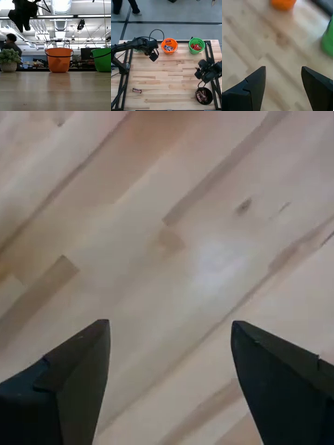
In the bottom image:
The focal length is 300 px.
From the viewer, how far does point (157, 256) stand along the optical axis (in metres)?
0.308

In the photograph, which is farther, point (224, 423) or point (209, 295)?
point (224, 423)

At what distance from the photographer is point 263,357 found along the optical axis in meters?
0.085

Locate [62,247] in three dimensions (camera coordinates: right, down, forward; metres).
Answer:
(-0.107, -0.031, 0.300)

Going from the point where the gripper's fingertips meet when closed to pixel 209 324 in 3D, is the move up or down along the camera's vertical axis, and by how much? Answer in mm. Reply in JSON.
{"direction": "down", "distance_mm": 30}

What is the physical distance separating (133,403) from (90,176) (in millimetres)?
245

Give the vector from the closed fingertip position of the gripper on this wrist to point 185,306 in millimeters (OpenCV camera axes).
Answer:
(17, 10, 208)

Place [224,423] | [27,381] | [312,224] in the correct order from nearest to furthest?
[27,381] → [312,224] → [224,423]

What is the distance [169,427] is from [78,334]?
289 millimetres

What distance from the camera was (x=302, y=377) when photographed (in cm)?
6.9

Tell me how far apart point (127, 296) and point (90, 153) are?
14.7cm

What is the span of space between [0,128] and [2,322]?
0.195 metres

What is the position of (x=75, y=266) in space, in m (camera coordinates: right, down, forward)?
(-0.094, -0.012, 0.303)

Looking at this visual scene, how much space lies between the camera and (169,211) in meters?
0.303

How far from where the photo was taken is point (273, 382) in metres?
0.081

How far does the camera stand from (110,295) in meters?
0.310

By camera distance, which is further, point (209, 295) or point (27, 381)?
point (209, 295)

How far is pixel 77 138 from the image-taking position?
28.7 cm

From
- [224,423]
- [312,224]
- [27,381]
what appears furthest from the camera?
[224,423]

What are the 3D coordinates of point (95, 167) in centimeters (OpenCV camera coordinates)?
(-7.0, -10.9, 29.2)

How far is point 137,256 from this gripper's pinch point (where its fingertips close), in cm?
20.4

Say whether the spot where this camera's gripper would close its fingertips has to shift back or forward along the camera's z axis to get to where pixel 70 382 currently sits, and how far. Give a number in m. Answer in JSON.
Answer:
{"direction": "back", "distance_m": 0.046}

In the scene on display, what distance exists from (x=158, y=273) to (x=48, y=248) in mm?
115

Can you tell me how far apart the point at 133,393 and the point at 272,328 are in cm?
16.6

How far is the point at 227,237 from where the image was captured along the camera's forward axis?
31.1 cm

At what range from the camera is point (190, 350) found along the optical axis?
324mm
